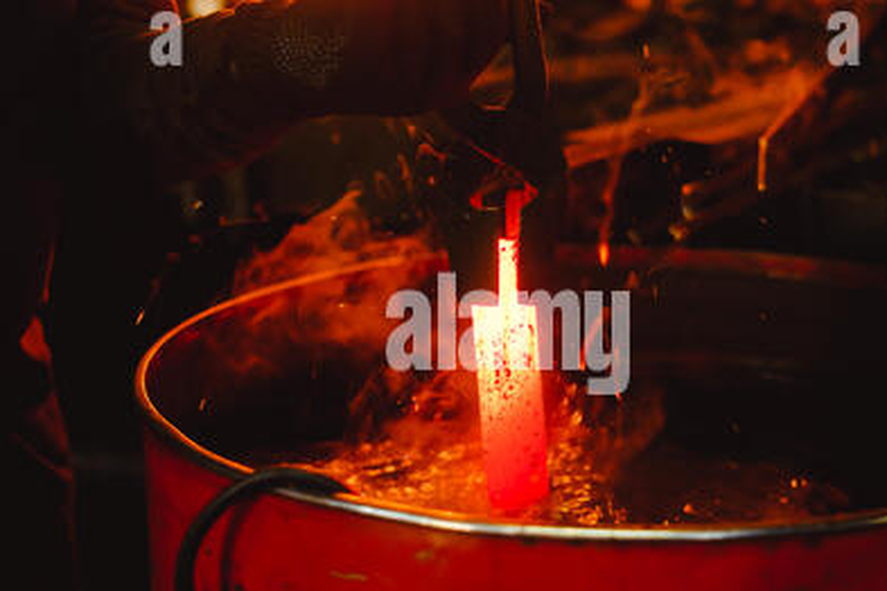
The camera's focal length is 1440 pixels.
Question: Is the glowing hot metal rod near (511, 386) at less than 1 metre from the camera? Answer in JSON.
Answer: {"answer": true}

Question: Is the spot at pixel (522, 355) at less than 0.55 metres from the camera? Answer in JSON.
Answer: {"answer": false}

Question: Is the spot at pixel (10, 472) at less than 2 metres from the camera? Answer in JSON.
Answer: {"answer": true}

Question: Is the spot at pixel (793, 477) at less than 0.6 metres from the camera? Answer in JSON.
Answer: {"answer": false}

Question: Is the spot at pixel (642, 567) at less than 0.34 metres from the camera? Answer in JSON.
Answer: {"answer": false}

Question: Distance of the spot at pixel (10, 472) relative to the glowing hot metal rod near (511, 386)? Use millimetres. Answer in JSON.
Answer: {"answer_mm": 381}

